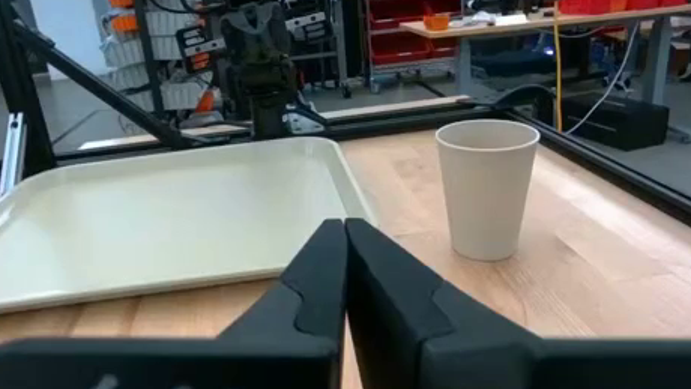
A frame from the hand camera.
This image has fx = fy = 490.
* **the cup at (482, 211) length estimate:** 5 inches
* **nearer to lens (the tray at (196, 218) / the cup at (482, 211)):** the cup
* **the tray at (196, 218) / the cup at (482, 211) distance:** 12 inches
